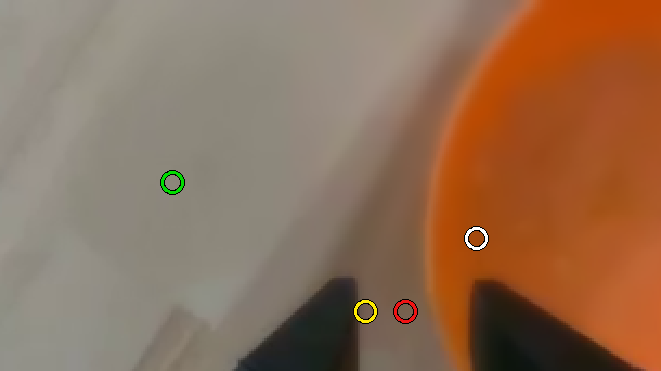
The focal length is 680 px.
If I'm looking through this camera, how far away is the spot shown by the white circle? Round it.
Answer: 7 inches
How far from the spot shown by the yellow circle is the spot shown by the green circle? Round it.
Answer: 2 inches
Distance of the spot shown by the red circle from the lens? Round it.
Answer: 7 inches
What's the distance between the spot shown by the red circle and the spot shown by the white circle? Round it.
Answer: 1 inch
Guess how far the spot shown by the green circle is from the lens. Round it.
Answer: 7 inches
